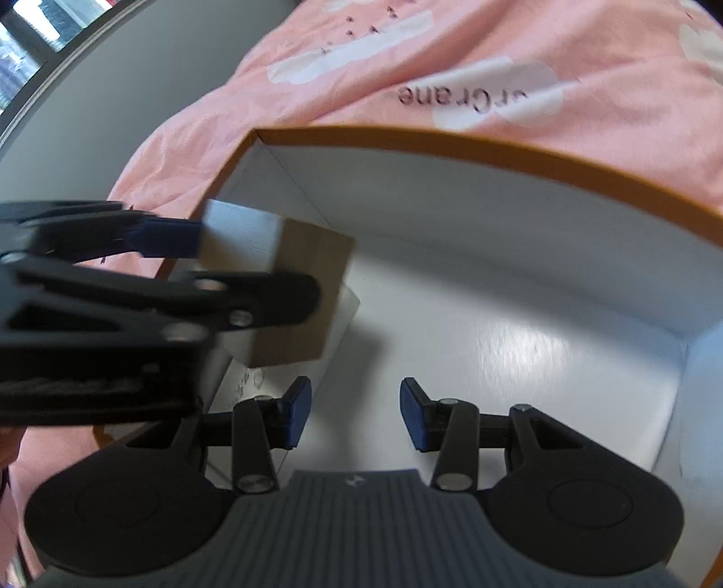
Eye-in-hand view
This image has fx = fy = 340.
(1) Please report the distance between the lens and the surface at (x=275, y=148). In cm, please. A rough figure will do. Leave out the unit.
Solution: 21
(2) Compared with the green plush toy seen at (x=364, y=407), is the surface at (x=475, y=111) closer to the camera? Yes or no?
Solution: Not in frame.
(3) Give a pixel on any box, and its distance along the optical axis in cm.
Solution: (x=452, y=145), 14 centimetres
